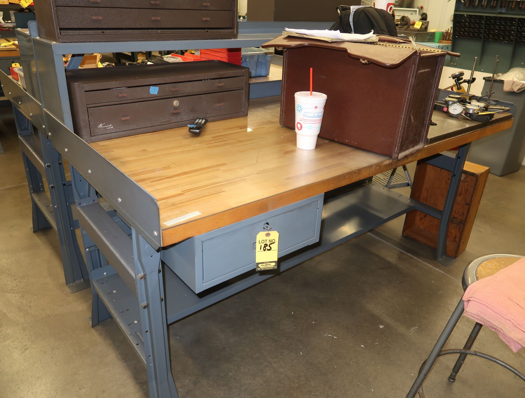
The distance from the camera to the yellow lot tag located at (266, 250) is 1.78m.
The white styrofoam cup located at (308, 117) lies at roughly 1.95m from the camera.
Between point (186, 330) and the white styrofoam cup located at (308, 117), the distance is 1.03m.
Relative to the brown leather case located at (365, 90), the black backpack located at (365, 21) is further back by 0.41m.
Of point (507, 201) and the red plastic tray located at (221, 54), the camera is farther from point (507, 201).
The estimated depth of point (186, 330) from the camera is 2.37m.
